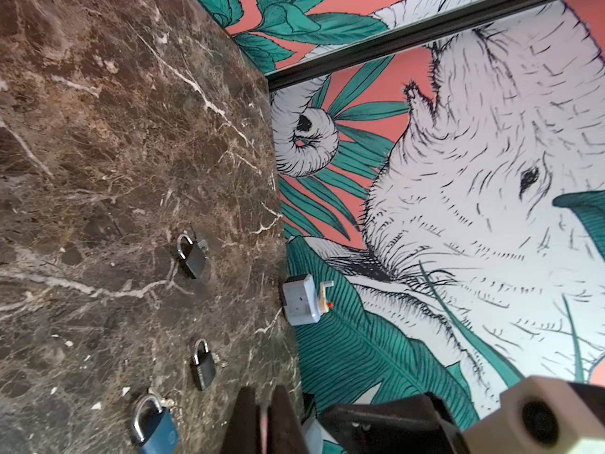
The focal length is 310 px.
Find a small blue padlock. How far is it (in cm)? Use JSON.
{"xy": [157, 437], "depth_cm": 28.0}
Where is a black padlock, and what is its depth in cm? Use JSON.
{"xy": [203, 358], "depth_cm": 36.7}
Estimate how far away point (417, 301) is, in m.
0.666
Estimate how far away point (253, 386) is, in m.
0.486
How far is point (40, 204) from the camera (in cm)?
22.4
